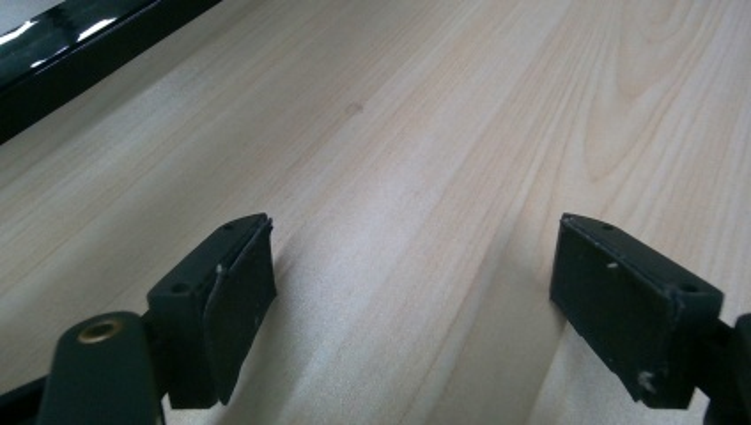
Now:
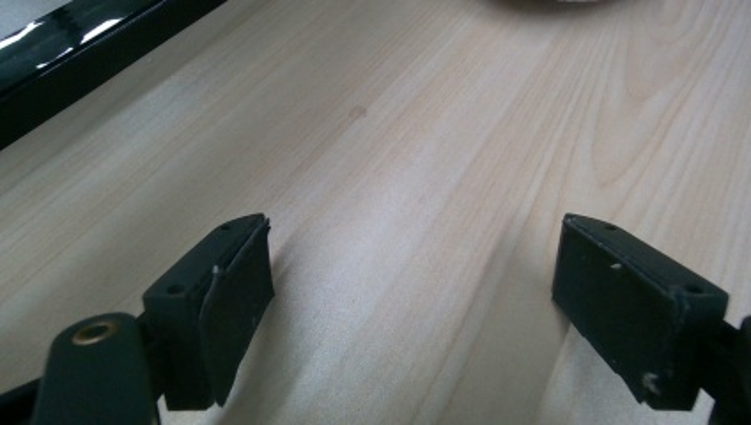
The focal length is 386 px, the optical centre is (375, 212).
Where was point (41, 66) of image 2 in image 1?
[39, 62]
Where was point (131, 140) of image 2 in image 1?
[130, 136]
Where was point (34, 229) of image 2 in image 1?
[33, 223]
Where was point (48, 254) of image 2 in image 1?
[47, 248]
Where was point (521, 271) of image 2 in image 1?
[515, 263]
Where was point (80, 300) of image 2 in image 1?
[79, 293]
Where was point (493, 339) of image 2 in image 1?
[487, 329]
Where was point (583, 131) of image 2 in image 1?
[575, 127]
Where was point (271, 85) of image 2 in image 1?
[268, 82]
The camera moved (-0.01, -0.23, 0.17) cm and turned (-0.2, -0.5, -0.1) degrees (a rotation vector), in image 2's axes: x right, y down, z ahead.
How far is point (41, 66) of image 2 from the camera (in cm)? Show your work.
In image 1: (39, 62)
Lens distortion: small
Corrected for the turn = (39, 62) rotated by (0.2, 0.5, 0.1) degrees = (45, 61)
Shift in y = 61 − 66 = -5 px, too small to triangulate
Depth by eye ≈ 13.0 cm
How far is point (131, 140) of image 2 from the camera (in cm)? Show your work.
In image 1: (130, 136)
Lens distortion: small
Corrected for the turn = (130, 136) rotated by (0.2, 0.5, 0.1) degrees = (135, 135)
Shift in y = 135 − 140 = -5 px, too small to triangulate
Depth by eye ≈ 12.9 cm
